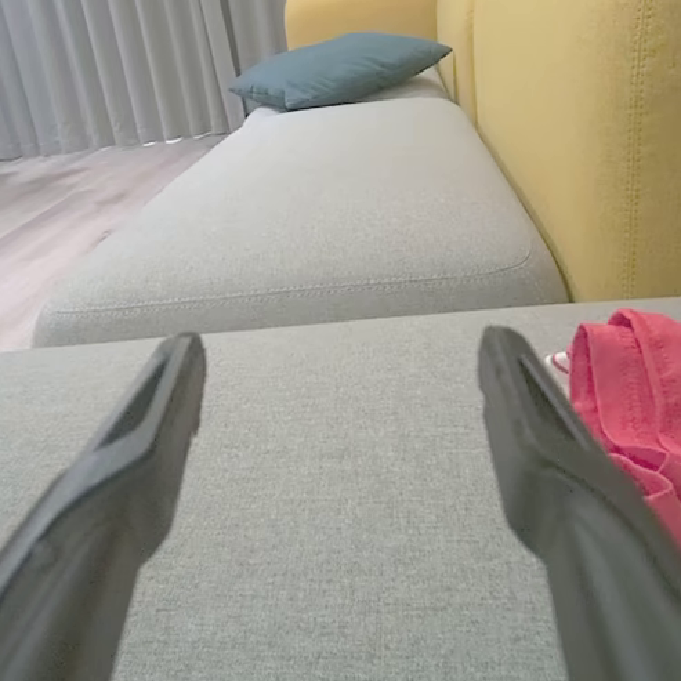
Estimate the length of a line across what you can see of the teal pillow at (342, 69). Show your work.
Physical span ≈ 52.2 cm
Edge pixels: (245, 98), (434, 42)
Apparent span = sqrt((434 - 245)^2 + (98 - 42)^2) = 197 px
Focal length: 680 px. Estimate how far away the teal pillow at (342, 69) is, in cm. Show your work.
Depth = focal length * physical span / apparent span = 680 * 52.2 / 197 = 180.2 cm
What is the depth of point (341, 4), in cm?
274.6
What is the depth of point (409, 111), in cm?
141.7
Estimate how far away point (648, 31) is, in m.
0.51
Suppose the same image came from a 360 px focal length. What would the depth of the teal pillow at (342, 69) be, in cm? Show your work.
Depth = focal length * physical span / apparent span = 360 * 52.2 / 197 = 95.4 cm
